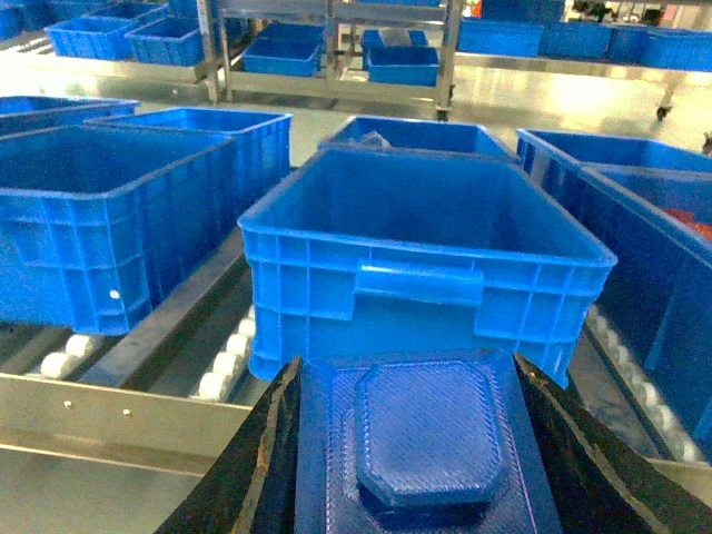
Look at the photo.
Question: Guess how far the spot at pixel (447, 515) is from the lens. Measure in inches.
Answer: Maybe 2.6 in.

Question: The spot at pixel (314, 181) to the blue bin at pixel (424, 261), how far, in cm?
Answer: Best guess: 33.3 cm.

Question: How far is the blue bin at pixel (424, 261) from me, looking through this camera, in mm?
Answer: Close to 360 mm.

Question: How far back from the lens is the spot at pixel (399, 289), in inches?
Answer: About 14.0 in.

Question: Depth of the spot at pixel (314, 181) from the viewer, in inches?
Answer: About 25.4 in.

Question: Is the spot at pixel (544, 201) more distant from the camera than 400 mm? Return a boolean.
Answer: true

